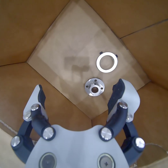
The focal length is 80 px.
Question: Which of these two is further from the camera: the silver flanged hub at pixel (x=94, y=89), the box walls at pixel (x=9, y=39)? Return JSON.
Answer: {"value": "silver flanged hub"}

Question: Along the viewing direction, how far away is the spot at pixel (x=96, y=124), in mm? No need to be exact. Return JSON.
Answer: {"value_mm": 248}

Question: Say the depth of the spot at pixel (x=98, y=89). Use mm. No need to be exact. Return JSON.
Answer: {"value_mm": 217}

